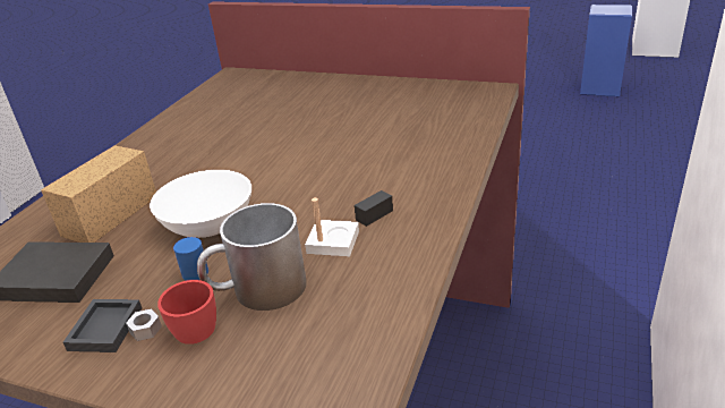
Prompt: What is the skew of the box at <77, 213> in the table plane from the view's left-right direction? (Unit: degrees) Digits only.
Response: 63

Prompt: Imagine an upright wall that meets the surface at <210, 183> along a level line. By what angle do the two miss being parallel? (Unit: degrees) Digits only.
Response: 26

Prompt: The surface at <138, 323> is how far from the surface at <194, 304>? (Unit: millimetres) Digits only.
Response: 69

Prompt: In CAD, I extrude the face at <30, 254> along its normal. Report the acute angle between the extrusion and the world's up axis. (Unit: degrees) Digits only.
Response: 0

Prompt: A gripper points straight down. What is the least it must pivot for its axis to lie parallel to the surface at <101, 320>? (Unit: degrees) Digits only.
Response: 90

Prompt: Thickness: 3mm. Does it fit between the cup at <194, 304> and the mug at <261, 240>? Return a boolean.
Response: true

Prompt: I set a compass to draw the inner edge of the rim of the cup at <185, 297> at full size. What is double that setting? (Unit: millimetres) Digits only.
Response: 55

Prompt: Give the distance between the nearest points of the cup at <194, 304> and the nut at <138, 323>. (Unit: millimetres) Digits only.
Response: 15

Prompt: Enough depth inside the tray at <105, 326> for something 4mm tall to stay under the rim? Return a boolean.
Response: true

